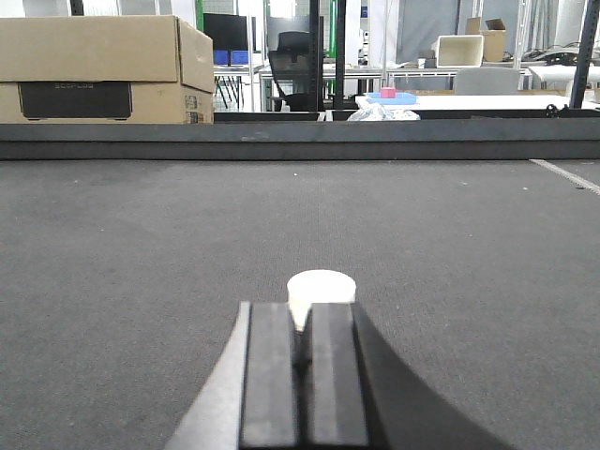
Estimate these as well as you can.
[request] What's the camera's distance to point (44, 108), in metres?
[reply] Around 0.956 metres.
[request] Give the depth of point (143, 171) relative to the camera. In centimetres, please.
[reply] The camera is 88.1 centimetres from point (143, 171).
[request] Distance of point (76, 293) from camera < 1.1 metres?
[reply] yes
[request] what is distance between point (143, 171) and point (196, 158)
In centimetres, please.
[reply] 11.1 centimetres
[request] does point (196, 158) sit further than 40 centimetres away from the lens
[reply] yes
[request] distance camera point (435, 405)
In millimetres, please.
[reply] Depth: 80 millimetres.
